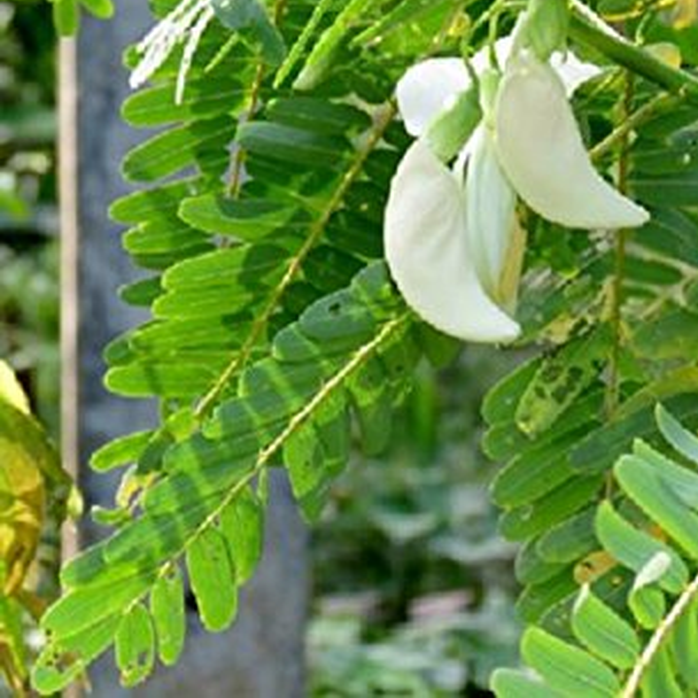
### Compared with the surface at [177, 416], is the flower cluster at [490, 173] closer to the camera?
Yes

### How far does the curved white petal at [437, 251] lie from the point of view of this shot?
Looking through the camera, the curved white petal at [437, 251] is about 30.3 in away.

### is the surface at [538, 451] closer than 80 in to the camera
Yes

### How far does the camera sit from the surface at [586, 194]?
Seen from the camera, the surface at [586, 194] lies at a depth of 30.3 in.

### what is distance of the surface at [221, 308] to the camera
Along the camera's viewing axis, the surface at [221, 308] is 36.3 in out.

